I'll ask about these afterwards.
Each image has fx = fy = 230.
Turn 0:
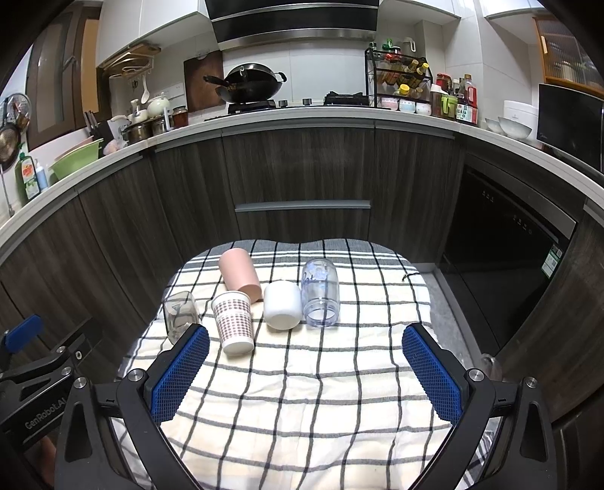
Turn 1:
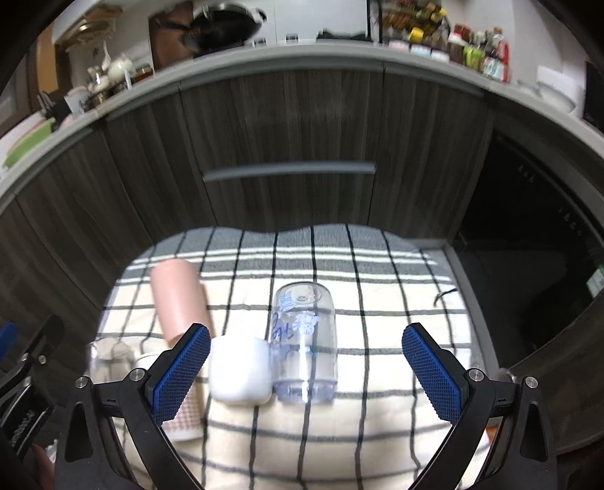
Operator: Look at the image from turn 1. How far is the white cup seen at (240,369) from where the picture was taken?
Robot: 19.3cm.
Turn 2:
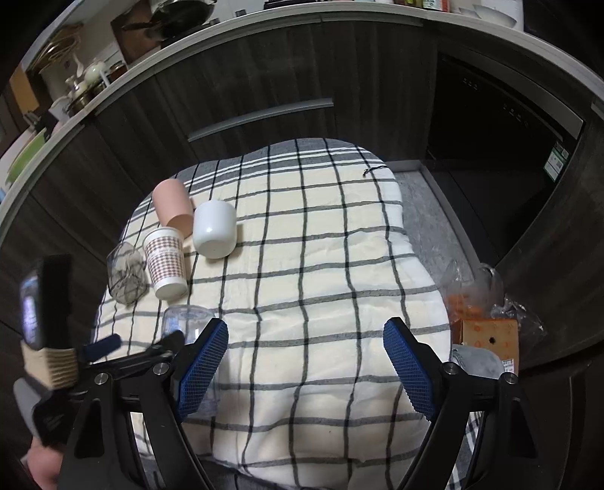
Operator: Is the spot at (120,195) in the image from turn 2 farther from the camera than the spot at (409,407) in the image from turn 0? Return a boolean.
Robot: True
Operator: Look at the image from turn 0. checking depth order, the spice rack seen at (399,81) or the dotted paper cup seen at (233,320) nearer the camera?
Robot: The dotted paper cup.
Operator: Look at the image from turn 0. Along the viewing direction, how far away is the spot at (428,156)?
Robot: 79.2cm.
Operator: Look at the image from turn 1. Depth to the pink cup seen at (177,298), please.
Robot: 24.7cm.
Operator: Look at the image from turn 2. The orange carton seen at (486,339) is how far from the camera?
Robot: 39.1cm.
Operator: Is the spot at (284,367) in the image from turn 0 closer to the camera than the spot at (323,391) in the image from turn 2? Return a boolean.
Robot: False
